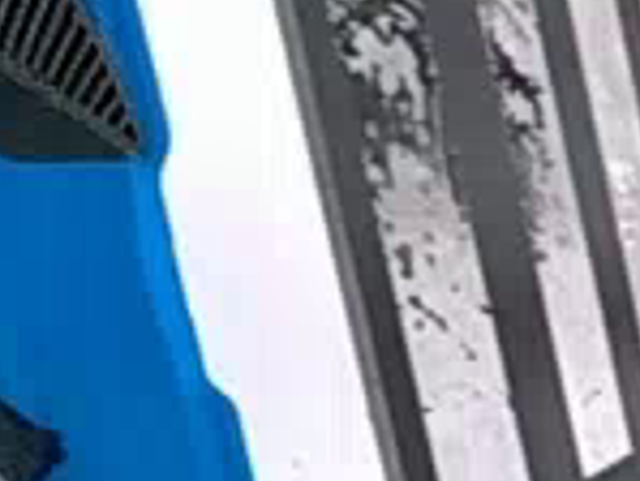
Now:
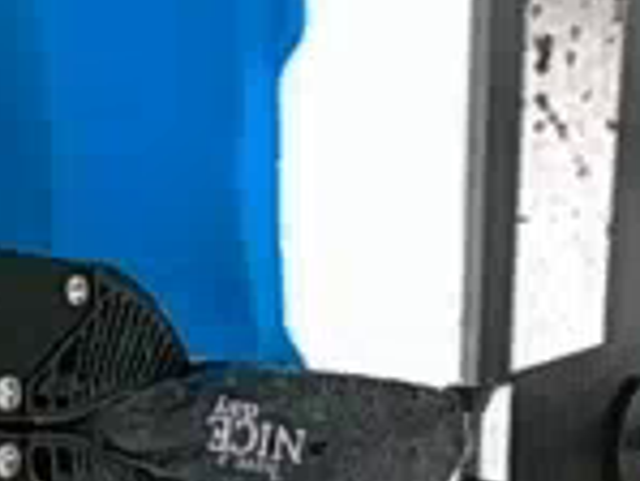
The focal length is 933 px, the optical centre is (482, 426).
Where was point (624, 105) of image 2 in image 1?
[492, 290]
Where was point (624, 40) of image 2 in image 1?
[475, 236]
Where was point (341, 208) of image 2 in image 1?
[237, 321]
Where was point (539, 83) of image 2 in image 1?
[408, 287]
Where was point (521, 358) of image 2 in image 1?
out of view
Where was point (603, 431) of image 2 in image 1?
out of view
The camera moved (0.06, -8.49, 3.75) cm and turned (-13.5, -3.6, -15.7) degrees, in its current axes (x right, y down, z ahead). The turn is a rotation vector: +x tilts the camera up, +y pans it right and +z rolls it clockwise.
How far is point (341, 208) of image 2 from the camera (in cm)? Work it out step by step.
Match in image 1: (237, 321)
Lens distortion: small
Corrected for the turn = (237, 321) rotated by (13.5, 3.6, 15.7) degrees = (355, 34)
Disparity in y = 34 - 208 = -174 px
Pixels from centre = 34 - 426 = -392 px
Depth = (focal length × move down - pixels from centre × move ahead) / disparity = (933 × (-8.49) - (-392) × 3.75) / (-174) = (-7921.17 - (-1470)) / (-174) = -6451.17 / (-174) = 37.1 cm
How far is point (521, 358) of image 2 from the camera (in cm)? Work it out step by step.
Match in image 1: out of view, so can't triangulate
Estimated depth ≈ 197.2 cm
